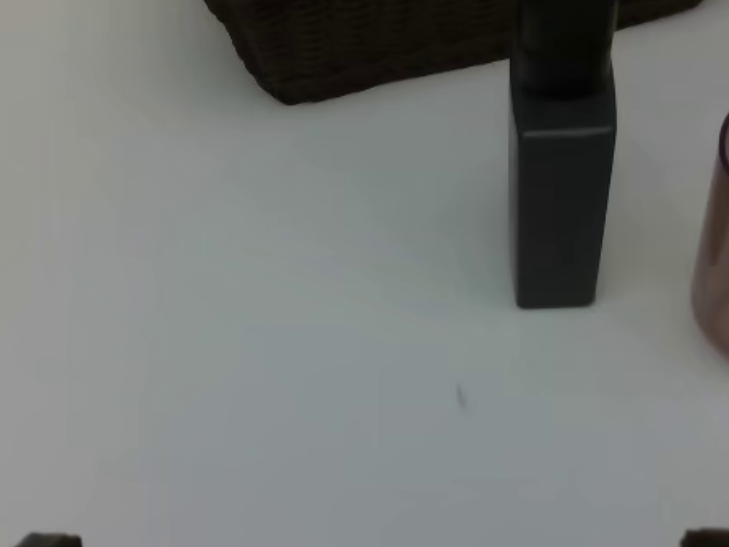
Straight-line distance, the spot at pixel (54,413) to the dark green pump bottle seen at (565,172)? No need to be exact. I get 23 centimeters.
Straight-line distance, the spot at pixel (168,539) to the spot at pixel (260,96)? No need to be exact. I get 25 centimeters.
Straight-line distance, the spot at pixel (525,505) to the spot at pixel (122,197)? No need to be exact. I get 25 centimeters.
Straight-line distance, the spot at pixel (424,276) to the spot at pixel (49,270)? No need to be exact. I get 18 centimeters.
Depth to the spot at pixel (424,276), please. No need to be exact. It's 44 centimeters away.
